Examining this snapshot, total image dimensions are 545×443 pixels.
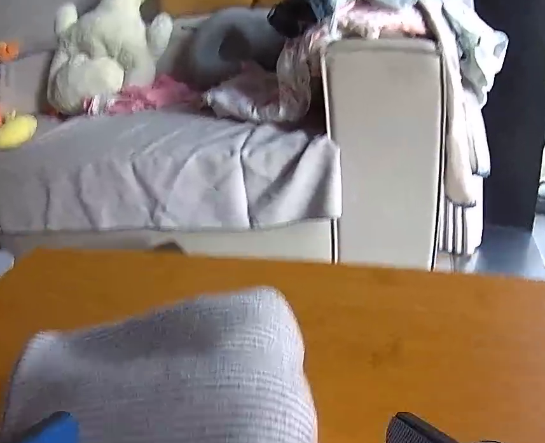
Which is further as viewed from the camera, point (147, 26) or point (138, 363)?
point (147, 26)

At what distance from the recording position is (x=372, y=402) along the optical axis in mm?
253

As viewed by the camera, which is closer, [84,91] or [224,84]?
[224,84]

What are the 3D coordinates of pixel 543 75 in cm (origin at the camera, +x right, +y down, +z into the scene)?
(81.7, -47.2, 122.6)

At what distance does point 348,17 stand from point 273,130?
0.997ft

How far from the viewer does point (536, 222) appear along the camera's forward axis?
1539mm

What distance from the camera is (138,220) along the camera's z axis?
1.147 metres

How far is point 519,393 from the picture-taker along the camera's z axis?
245 millimetres

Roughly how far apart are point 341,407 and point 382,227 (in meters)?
0.789

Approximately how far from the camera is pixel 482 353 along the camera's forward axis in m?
0.280

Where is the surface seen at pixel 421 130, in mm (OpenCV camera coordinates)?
(294, -187, 902)

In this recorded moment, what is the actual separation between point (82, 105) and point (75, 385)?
155.9cm

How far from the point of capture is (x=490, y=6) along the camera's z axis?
1158 mm

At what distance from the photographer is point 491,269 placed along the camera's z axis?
1280 mm

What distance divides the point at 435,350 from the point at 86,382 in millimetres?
215

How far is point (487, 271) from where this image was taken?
1.273 meters

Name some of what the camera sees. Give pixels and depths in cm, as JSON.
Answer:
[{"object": "cream plush toy", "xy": [104, 44], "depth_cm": 149.1}, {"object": "orange-brown wooden table", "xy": [447, 343], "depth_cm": 29.2}]
